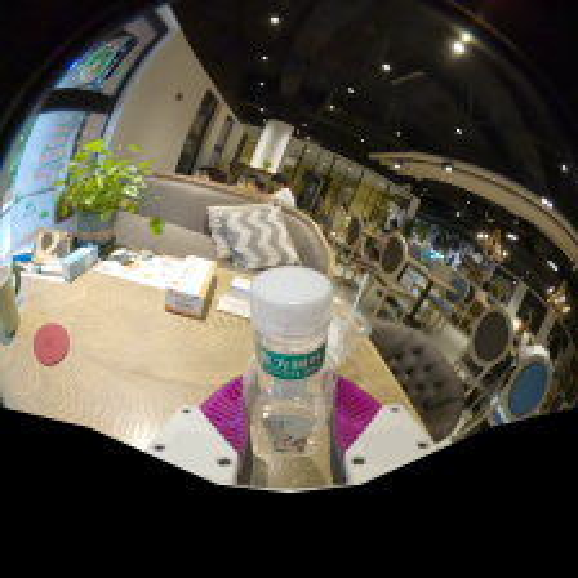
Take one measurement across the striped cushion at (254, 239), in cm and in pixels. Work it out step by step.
Actual size ≈ 34.8 cm
Opposite edges: (228, 244), (287, 234)
Apparent size = √((287 − 228)² + (244 − 234)²) = 60 px
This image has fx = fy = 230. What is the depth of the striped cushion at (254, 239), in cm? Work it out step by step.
Distance from the camera = focal length × actual size / apparent size = 230 × 34.8 / 60 = 133.4 cm
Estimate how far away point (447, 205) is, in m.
5.188
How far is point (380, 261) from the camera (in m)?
2.491
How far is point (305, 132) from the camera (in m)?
4.856
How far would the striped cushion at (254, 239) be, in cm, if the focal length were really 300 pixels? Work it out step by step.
Distance from the camera = focal length × actual size / apparent size = 300 × 34.8 / 60 = 174.0 cm
